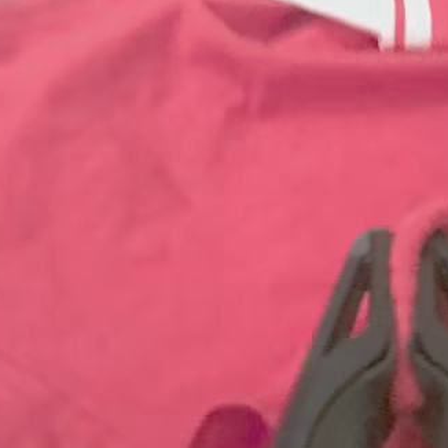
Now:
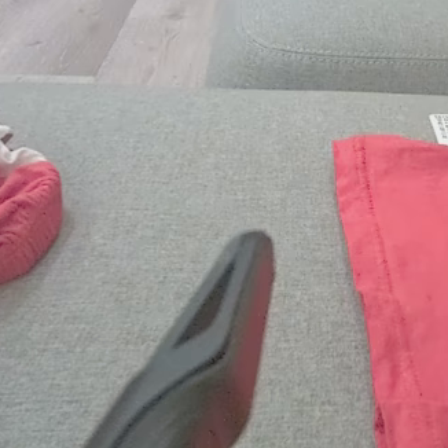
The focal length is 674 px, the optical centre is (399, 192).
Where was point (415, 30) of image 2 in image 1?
out of view
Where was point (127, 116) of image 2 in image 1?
out of view
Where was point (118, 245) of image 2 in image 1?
out of view
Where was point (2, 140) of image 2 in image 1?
out of view
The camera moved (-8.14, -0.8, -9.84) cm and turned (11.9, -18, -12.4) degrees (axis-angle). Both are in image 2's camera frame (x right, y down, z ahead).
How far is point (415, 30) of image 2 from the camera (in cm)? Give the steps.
In image 1: out of view, so can't triangulate
Depth by eye ≈ 64.2 cm
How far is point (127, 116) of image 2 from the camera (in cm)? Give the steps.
In image 1: out of view, so can't triangulate
Depth by eye ≈ 40.7 cm
